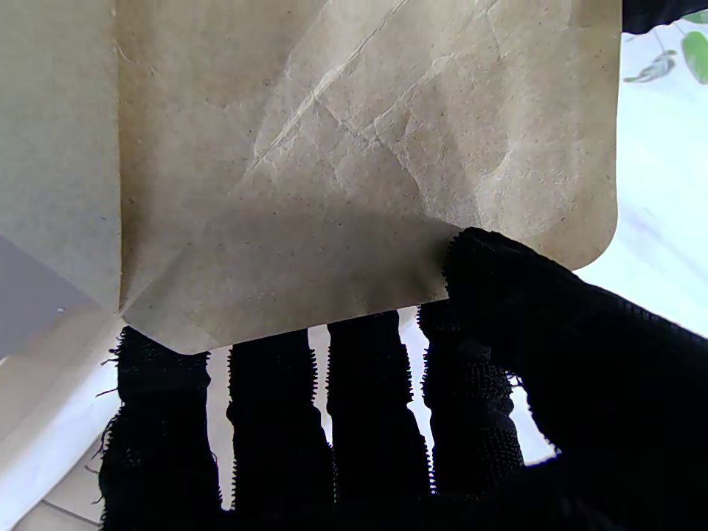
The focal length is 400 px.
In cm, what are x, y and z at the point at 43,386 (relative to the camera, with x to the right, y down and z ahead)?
(-34.7, 13.5, 46.6)

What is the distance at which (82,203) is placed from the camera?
0.266 feet

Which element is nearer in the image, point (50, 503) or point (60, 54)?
point (60, 54)

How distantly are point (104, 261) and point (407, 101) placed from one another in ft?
0.240

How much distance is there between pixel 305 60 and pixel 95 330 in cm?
50.7

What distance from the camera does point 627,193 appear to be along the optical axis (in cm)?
58.9

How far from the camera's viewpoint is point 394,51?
0.087 metres

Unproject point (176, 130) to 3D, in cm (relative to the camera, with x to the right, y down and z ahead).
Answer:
(-3.4, -2.6, 7.9)

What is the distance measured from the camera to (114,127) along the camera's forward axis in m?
0.077

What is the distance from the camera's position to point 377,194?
0.093 meters

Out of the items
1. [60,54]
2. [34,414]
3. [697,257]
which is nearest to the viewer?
[60,54]

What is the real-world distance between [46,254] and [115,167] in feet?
0.077

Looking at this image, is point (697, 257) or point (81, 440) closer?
point (81, 440)

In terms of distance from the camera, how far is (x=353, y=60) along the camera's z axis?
0.277 ft

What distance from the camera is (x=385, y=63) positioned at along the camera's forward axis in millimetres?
87

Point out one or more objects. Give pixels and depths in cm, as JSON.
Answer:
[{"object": "envelope", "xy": [352, 148], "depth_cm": 8.9}]

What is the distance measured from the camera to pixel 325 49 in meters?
0.082

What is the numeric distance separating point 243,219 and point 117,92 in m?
0.031
